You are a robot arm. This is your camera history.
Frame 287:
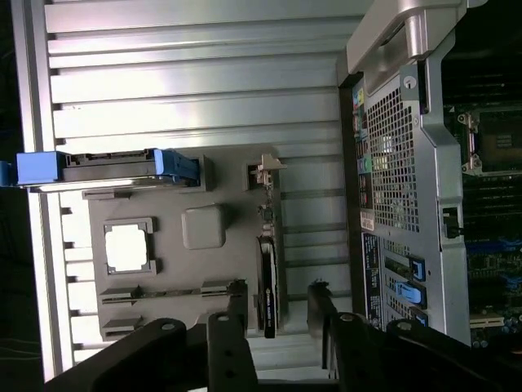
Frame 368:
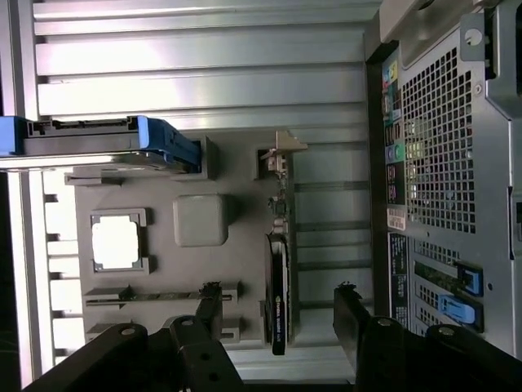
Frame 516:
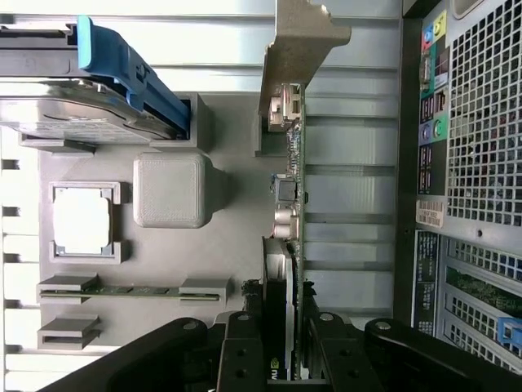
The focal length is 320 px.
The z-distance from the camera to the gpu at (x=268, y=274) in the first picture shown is 29.0 centimeters.
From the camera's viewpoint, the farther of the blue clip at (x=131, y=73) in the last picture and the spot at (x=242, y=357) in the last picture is the blue clip at (x=131, y=73) in the last picture.
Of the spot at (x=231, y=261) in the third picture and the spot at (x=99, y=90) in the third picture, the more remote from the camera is the spot at (x=231, y=261) in the third picture.
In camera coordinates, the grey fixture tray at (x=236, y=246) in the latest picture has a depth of 26.2 centimeters.
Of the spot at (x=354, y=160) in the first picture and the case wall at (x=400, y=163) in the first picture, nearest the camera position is the case wall at (x=400, y=163) in the first picture.
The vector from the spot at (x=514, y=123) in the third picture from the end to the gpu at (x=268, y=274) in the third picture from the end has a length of 31.8 centimeters.
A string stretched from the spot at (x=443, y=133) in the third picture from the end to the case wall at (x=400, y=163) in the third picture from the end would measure 4.6 centimeters.
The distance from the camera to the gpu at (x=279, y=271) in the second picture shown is 24.1 centimeters.
